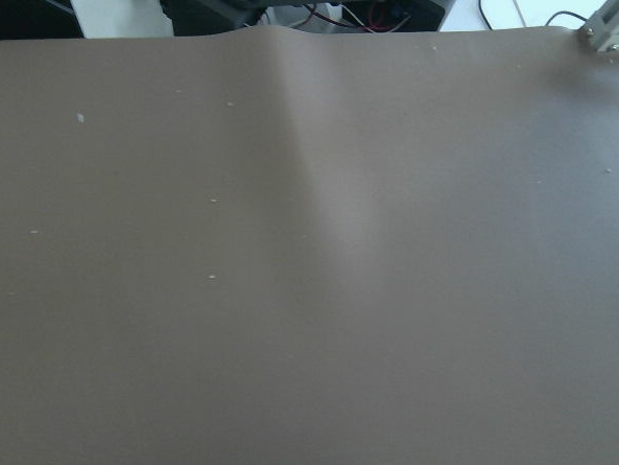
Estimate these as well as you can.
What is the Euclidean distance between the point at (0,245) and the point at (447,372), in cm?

31.8

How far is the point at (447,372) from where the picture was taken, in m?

0.342

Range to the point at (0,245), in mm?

324

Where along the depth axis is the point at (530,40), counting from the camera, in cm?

47.1

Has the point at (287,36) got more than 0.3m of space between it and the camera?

yes

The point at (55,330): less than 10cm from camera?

no

